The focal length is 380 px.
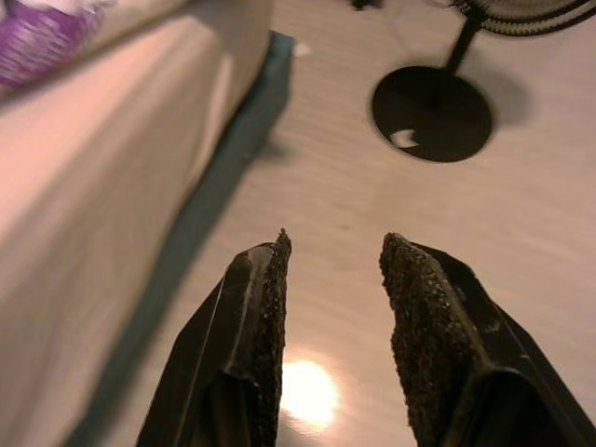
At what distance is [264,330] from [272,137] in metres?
0.867

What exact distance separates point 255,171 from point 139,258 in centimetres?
42.6

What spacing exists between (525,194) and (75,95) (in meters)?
0.912

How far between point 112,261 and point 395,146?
686 mm

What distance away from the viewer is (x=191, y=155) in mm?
542

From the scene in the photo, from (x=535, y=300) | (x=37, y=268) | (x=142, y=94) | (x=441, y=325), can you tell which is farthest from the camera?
(x=535, y=300)

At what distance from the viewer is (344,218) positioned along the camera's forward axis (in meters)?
0.840

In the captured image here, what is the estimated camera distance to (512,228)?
845 mm

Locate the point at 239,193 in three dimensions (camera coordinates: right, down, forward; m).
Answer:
(-0.132, -0.058, 0.853)

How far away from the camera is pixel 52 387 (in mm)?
429

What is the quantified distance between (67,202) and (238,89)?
338 millimetres

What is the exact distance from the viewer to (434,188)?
874 mm

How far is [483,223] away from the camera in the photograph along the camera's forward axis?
846 millimetres

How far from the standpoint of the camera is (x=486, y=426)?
0.061m

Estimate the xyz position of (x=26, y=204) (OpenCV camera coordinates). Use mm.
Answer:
(-260, -14, 359)

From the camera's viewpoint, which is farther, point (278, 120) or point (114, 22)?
point (278, 120)

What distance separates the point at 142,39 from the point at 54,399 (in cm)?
44.0

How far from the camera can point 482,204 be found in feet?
2.834

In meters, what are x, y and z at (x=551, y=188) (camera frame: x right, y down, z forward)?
(0.603, -0.073, 0.894)

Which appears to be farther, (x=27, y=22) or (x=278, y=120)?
(x=278, y=120)

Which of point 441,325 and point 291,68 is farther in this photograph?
point 291,68

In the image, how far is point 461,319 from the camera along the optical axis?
64mm

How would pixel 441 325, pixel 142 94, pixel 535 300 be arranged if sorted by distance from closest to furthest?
pixel 441 325, pixel 142 94, pixel 535 300
